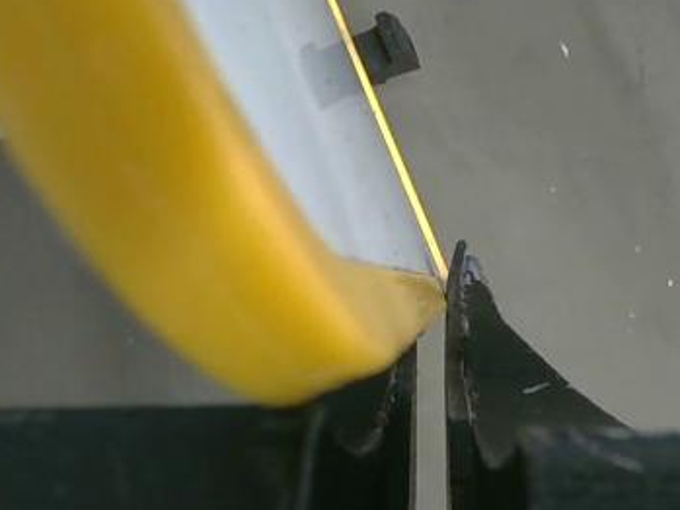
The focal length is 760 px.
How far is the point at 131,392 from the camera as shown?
0.642 feet

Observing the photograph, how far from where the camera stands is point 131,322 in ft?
0.657

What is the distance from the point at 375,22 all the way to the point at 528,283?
0.352 feet

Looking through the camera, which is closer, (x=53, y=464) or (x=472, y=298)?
(x=53, y=464)

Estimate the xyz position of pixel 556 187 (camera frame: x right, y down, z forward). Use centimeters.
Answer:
(8.3, -2.6, 28.4)

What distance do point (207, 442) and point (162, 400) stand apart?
0.169 meters

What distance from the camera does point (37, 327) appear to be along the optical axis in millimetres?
190

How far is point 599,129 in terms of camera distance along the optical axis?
30.6 centimetres

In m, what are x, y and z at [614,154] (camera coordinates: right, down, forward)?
(0.115, -0.042, 0.306)

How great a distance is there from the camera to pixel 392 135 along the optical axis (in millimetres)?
253

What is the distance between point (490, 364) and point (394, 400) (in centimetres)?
1.7

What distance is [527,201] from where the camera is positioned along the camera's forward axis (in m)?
0.275

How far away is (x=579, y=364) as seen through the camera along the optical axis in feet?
0.868

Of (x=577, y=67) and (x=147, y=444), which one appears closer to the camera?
(x=147, y=444)

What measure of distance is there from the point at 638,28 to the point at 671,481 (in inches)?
13.93

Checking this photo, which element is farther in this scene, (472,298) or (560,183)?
(560,183)

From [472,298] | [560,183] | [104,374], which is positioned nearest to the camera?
[472,298]

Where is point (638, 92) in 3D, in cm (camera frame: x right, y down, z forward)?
(13.4, -7.3, 32.6)

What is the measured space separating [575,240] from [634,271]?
3.1 cm

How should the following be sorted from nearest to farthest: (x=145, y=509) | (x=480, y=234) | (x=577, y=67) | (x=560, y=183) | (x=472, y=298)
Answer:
(x=145, y=509), (x=472, y=298), (x=480, y=234), (x=560, y=183), (x=577, y=67)

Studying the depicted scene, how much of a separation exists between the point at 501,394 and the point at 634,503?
55 millimetres

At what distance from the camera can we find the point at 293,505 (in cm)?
3.5

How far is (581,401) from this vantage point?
8.5 cm
